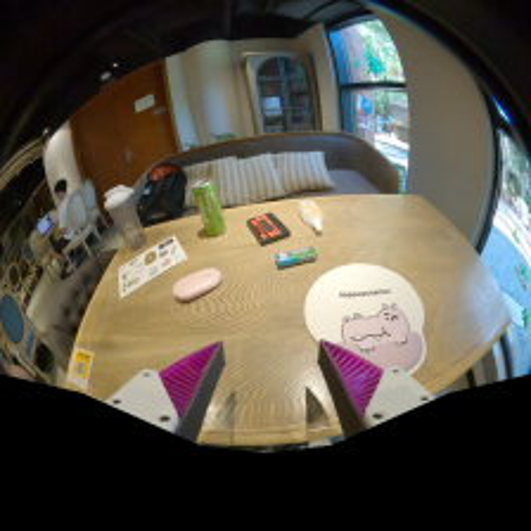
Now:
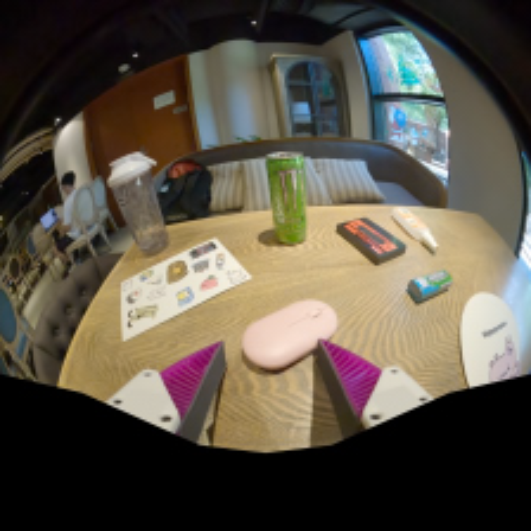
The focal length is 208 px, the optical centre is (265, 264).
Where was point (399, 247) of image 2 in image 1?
[283, 232]
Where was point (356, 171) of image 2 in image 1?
[310, 163]
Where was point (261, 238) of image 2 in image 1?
[198, 233]
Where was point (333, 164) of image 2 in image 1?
[290, 158]
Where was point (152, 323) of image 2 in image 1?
[136, 286]
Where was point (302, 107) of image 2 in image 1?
[273, 102]
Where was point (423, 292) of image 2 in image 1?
[280, 262]
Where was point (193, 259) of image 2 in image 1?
[159, 250]
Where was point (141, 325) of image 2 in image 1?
[130, 289]
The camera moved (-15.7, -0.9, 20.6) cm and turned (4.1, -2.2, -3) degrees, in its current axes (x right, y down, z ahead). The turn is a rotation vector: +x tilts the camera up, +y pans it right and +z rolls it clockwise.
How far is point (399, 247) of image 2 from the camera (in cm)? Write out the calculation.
Match in image 1: (283, 232)
Lens distortion: too large to triangulate
Depth ≈ 29.0 cm
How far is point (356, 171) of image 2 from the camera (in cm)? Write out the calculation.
Match in image 1: (310, 163)
Lens distortion: too large to triangulate
Depth ≈ 102.5 cm
